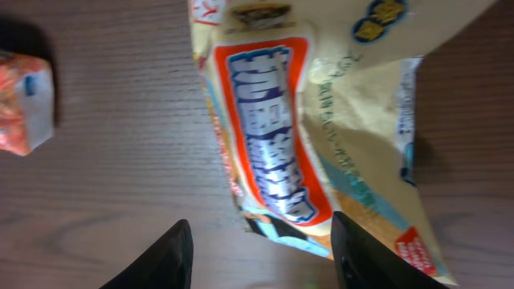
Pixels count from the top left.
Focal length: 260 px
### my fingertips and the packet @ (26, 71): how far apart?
14.5cm from the fingertips.

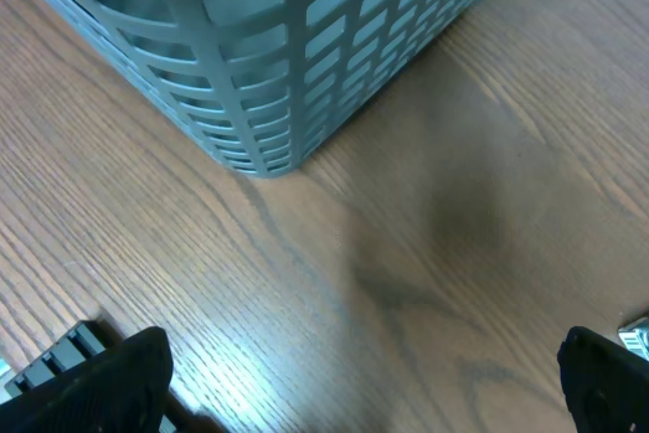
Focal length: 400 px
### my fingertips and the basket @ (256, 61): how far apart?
12.8cm from the fingertips.

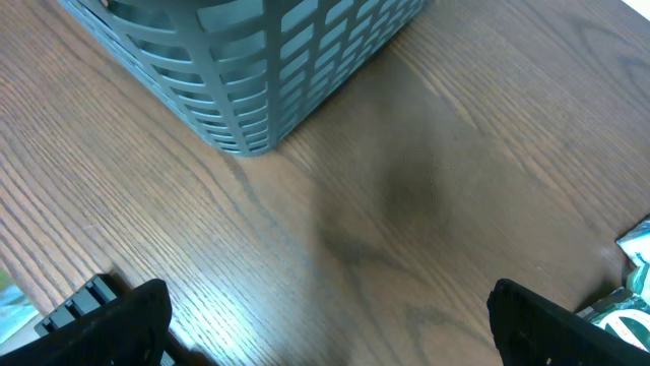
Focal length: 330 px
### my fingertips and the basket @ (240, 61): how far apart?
12.8cm from the fingertips.

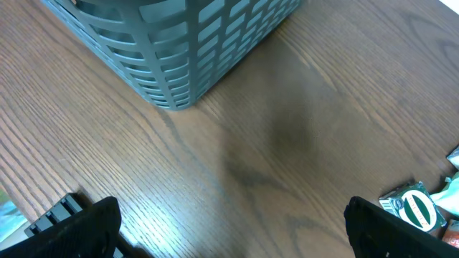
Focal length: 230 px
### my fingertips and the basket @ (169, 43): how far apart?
12.8cm from the fingertips.

